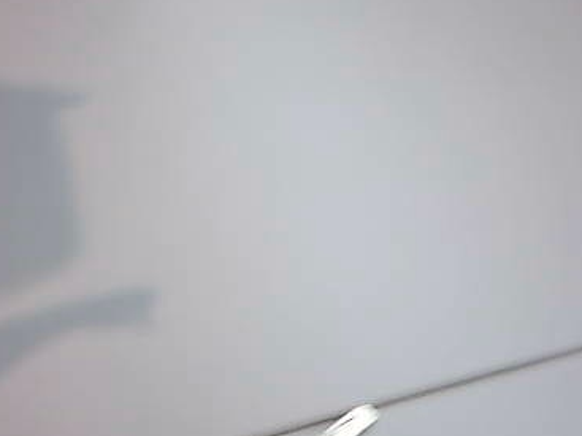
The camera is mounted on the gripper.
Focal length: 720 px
Relative to the camera, the spot at pixel (95, 114) sits at a depth of 29.3cm.
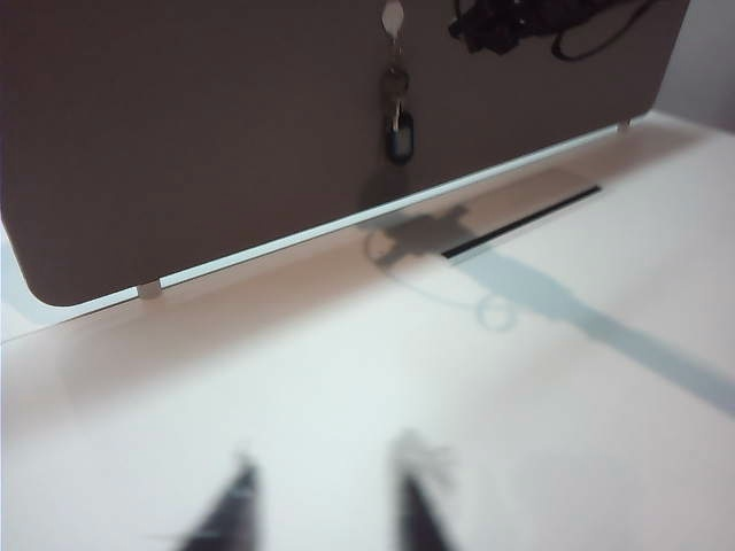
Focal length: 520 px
Relative to the camera, the spot at pixel (718, 319) sits at a depth of 58.4cm.
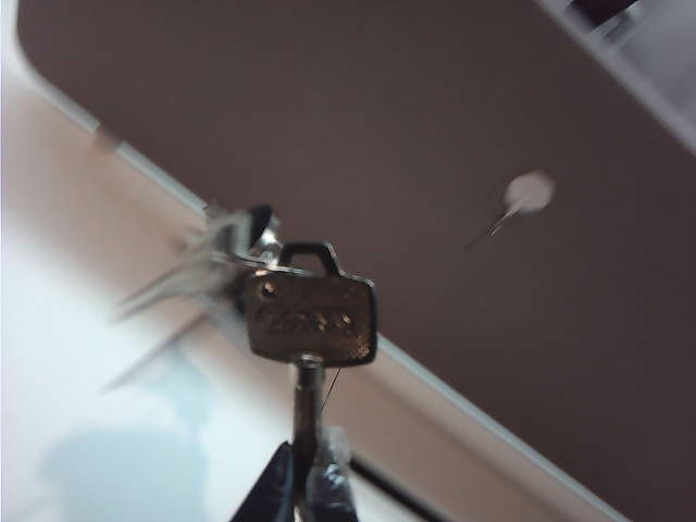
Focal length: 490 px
Relative to the camera, the spot at pixel (630, 435) sits at a depth of 48.8cm.
